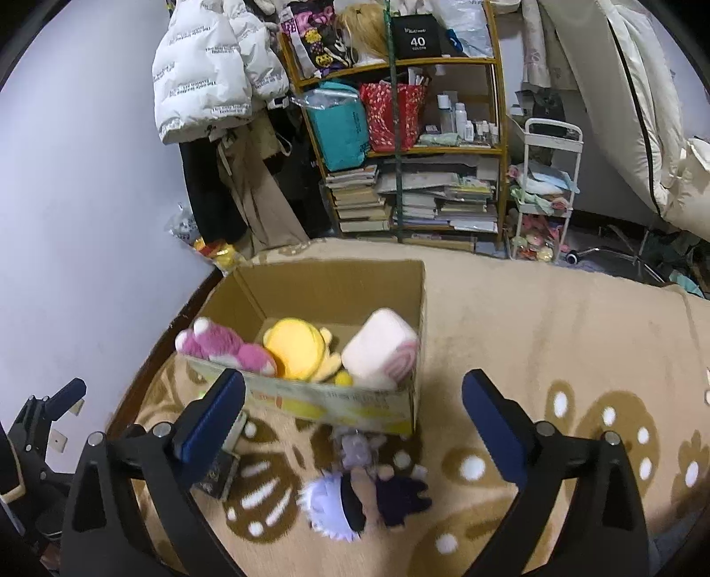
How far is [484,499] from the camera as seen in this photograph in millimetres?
185

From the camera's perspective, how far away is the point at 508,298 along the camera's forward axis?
1.128ft

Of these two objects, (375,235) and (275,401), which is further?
(375,235)

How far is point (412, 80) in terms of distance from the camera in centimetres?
65.7

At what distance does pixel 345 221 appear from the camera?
111.5 centimetres

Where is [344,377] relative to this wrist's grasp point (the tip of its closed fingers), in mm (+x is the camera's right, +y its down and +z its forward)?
(-12, 53, 159)

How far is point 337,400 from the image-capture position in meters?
0.202

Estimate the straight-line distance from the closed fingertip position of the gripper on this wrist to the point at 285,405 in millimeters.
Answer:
165

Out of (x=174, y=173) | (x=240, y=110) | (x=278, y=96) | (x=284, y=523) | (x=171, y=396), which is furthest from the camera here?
(x=174, y=173)

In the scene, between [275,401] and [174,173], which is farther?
[174,173]

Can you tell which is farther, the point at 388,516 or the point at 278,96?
the point at 278,96

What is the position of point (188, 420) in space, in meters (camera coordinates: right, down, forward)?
(-0.054, 0.041, 0.070)

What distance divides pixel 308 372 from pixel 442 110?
956 mm

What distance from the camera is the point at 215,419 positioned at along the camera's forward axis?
0.078 metres

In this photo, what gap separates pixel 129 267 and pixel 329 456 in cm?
107.3

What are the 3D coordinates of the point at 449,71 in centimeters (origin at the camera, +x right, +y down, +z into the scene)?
(37.9, -88.5, 76.4)

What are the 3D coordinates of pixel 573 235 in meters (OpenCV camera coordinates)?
(1.021, -0.272, 0.944)

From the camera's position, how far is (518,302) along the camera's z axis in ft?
1.098

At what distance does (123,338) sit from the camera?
2.673 ft

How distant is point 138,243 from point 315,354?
1026 mm

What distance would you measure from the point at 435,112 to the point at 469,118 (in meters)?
0.151

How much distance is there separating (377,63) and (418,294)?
32.85 inches

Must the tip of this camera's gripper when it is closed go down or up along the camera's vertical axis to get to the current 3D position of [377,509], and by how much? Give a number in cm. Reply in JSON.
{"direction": "down", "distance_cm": 14.7}

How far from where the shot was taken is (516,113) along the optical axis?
70.8cm

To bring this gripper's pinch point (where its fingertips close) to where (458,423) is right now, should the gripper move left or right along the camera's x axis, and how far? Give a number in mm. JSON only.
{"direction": "right", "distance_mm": 108}

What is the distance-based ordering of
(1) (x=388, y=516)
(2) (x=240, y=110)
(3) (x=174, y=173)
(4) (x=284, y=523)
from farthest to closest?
(3) (x=174, y=173), (2) (x=240, y=110), (4) (x=284, y=523), (1) (x=388, y=516)

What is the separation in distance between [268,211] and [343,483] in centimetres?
103.8
